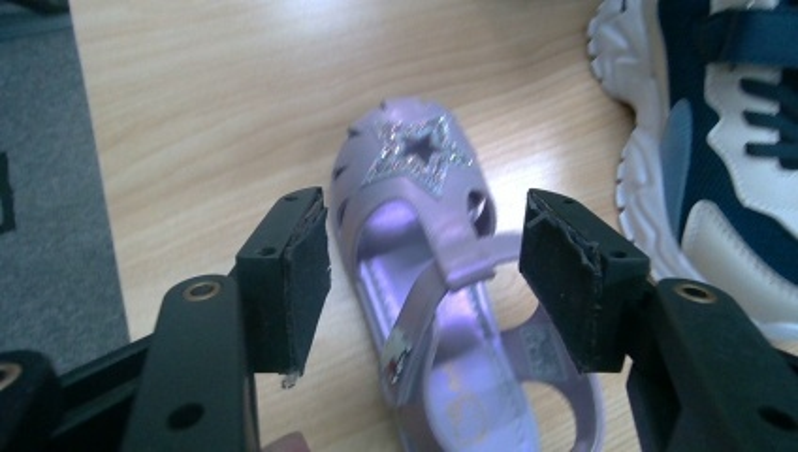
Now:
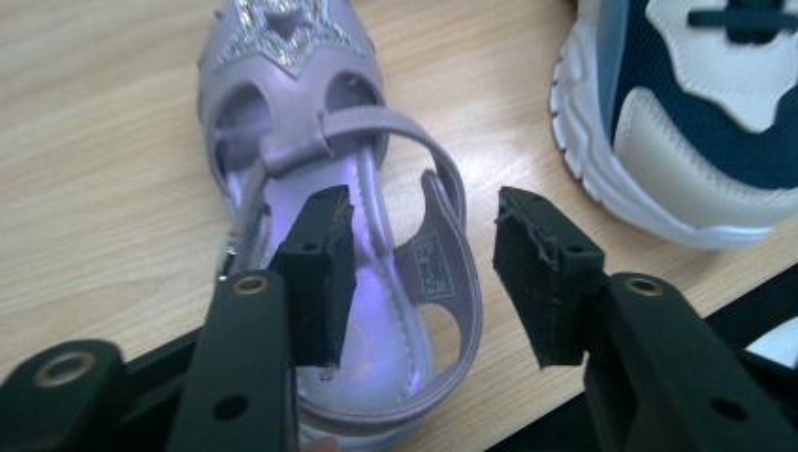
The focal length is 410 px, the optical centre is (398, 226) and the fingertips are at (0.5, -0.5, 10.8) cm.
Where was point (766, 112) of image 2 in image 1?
out of view
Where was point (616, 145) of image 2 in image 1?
[683, 246]
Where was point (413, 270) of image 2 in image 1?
[520, 352]
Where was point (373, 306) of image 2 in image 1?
[484, 383]
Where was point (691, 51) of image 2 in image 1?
[749, 174]
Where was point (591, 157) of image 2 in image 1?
[659, 252]
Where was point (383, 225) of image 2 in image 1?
[494, 312]
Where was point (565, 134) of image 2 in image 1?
[632, 229]
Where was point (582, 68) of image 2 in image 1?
[647, 174]
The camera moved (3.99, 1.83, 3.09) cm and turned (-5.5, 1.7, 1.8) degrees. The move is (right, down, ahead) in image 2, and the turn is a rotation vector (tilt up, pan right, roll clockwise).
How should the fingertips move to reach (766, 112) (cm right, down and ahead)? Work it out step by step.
Match in image 1: out of view, so can't triangulate
Estimated depth ≈ 14.2 cm
Right of the camera ≈ 12.9 cm
Down from the camera ≈ -4.0 cm
Offset = (right, down, depth) - fingertips = (12.9, -4.0, 14.2) - (0.5, -0.5, 10.8) = (12.4, -3.5, 3.4) cm
Would closing now pinch that exact spot? no
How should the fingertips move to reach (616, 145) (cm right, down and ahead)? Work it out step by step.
Match in image 1: (683, 246)
Lens distortion: small
Without the rotation = (683, 246) rotated by (5.5, -1.7, -1.8) degrees = (665, 198)
Shift in y = 198 - 145 = 53 px
Pixels from centre = 198 - 226 = -28 px
Depth = (focal length · move down - pixels from centre · move ahead) / shift = (410 · 1.83 - (-28) · 3.09) / 53 = (750.3 - (-86.52)) / 53 = 836.82 / 53 = 15.8 cm
Right of the camera = (x - centre x) · depth / focal length = (616 - 398) · 15.8 / 410 = 8.4 cm
Down from the camera = (y - centre y) · depth / focal length = (145 - 226) · 15.8 / 410 = -3.1 cm
Offset = (right, down, depth) - fingertips = (8.4, -3.1, 15.8) - (0.5, -0.5, 10.8) = (7.9, -2.6, 5.0) cm
Would closing now pinch that exact spot? no
